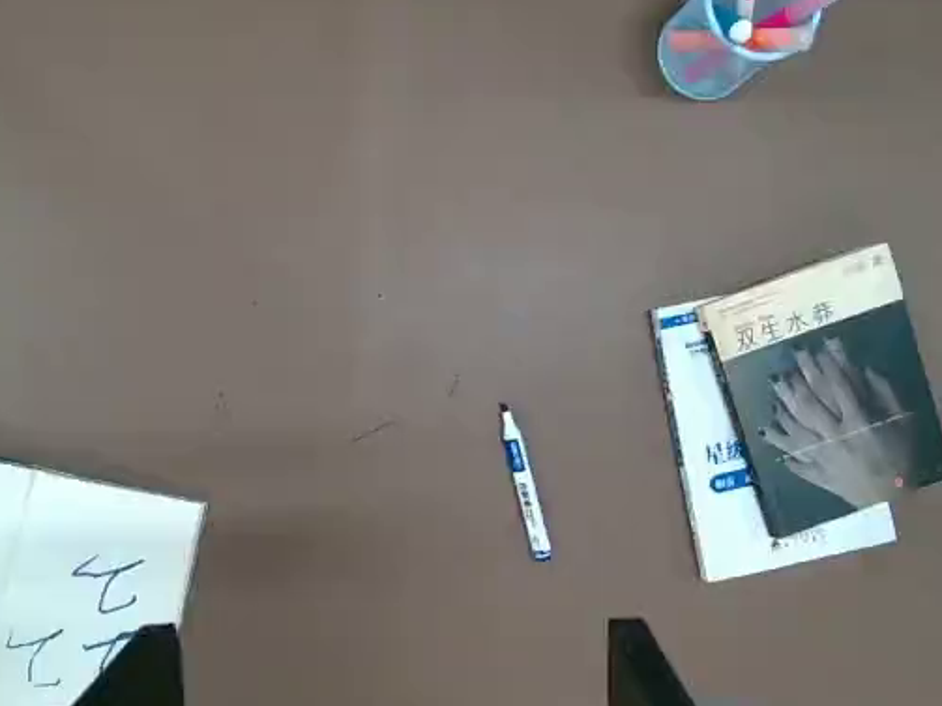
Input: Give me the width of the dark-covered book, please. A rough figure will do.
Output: 162 mm.
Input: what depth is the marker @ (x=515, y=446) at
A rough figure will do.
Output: 606 mm.
